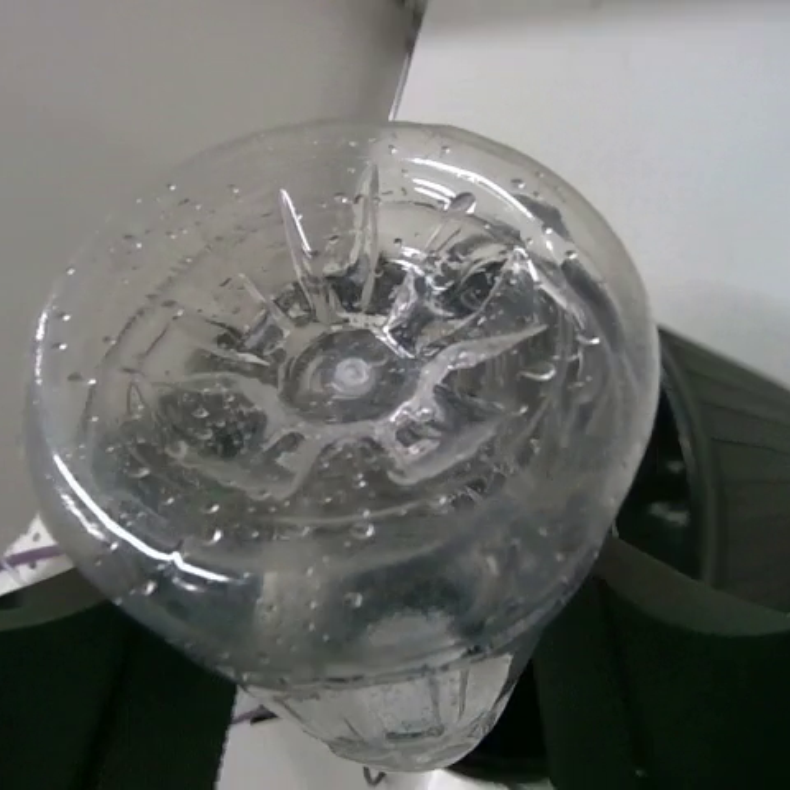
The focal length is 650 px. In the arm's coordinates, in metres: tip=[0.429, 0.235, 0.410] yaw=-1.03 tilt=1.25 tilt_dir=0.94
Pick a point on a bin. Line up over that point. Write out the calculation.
Bin: pixel (751, 478)
Where the gripper would land: (762, 500)
Offset right in the image ≈ 0.003 m
Offset up in the image ≈ 0.009 m
Image right, in the arm's axes = (cos(yaw), sin(yaw)) = (cos(-1.03), sin(-1.03)) = (0.515, -0.857)
Image up, in the arm's axes = (-sin(yaw), cos(yaw)) = (0.857, 0.515)
Move = offset right * image right + offset up * image up = 0.003 * (0.515, -0.857) + 0.009 * (0.857, 0.515) = (0.009, 0.002) m
Goal = tip + move = (0.429, 0.235) + (0.009, 0.002) = (0.438, 0.237) m
Distance to move = sqrt(0.009^2 + 0.002^2) = 0.009 m
Lined up before the move (within 0.02 m)? 0.009 < 0.02, so yes
